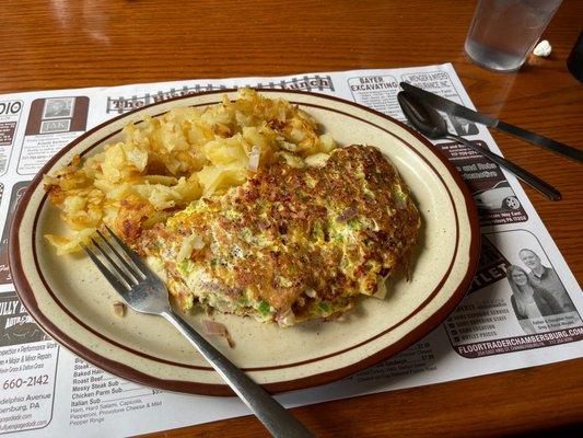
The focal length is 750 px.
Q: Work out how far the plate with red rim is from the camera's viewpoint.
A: 46.4 centimeters
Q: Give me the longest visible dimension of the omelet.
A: 17.2 centimeters
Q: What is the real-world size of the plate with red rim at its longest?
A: 28.6 centimeters
